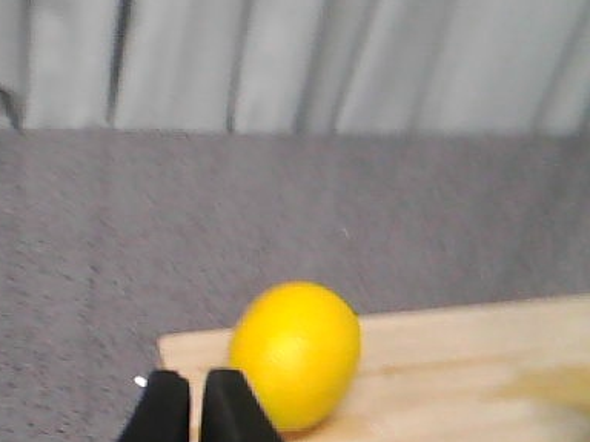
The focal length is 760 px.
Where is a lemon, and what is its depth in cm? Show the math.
Position in the image: (295, 346)
Endpoints: (262, 295), (338, 403)
Apparent size = sqrt((338 - 262)**2 + (403 - 295)**2) = 132 px
Real size ~ 6.7 cm
Depth = focal length * real size / apparent size = 760 * 6.7 / 132 = 38.6 cm
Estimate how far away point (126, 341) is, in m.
0.474
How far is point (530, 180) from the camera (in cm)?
76.7
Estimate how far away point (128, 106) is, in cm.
72.1
